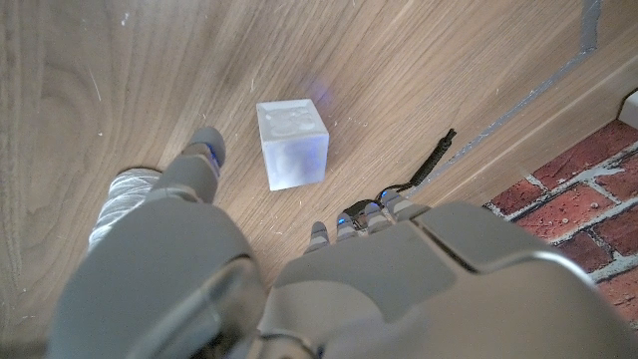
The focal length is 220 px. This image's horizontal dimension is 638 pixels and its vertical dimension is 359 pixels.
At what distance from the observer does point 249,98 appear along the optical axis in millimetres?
191

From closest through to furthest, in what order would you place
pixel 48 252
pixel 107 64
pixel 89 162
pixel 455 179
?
pixel 107 64
pixel 89 162
pixel 48 252
pixel 455 179

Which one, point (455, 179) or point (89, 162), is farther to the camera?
point (455, 179)

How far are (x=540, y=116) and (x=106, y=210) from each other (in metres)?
0.543

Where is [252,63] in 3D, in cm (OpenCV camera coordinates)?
(-4.8, -8.6, 17.3)

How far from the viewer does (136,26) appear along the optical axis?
139mm

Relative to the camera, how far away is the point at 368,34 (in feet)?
0.595

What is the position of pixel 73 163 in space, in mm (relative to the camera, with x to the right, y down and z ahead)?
(-202, -17, 187)

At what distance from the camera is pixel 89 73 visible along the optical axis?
0.149 m

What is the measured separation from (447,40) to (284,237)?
12.29 inches

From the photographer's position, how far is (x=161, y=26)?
0.143 m

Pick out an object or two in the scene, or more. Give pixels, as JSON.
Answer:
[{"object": "thread spool", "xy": [123, 203]}]

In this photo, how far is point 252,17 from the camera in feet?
0.502

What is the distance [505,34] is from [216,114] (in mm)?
284

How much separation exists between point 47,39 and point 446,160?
1.392ft

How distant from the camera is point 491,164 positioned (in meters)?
0.400

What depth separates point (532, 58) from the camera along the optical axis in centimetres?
25.1

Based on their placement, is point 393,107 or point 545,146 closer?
point 393,107
